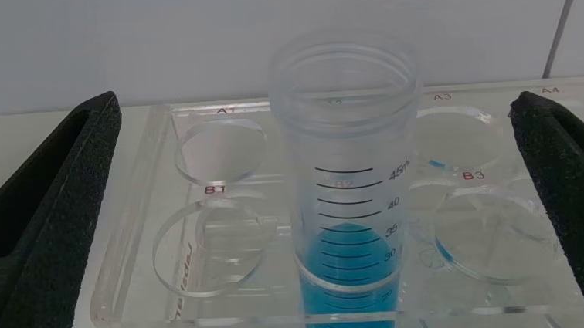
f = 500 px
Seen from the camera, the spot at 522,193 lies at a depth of 219 millimetres.
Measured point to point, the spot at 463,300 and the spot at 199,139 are 160 millimetres apart.
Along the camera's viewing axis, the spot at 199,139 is 281 millimetres out.
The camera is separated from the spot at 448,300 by 191 millimetres.
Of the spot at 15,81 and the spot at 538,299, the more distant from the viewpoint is the spot at 15,81.
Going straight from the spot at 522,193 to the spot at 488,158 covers 24 millimetres.
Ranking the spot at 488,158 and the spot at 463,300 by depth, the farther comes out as the spot at 488,158.
